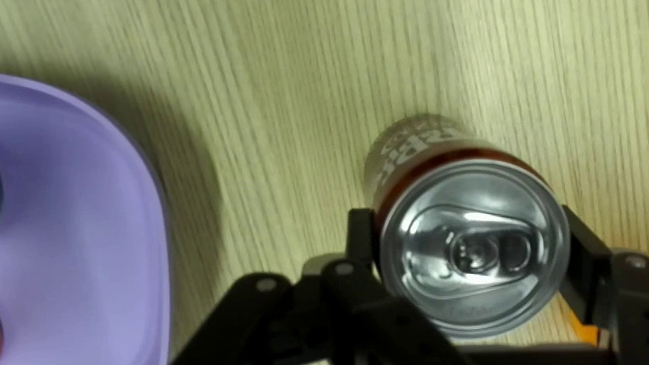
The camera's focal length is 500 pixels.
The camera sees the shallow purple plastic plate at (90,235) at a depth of 250 mm.
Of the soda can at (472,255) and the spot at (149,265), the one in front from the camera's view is the soda can at (472,255).
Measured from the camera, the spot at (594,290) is 126 mm away.
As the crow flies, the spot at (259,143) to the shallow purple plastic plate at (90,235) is 93 mm.
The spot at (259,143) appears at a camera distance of 240 mm.
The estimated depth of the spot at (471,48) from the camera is 226 mm.
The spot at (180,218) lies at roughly 251 mm from the camera.
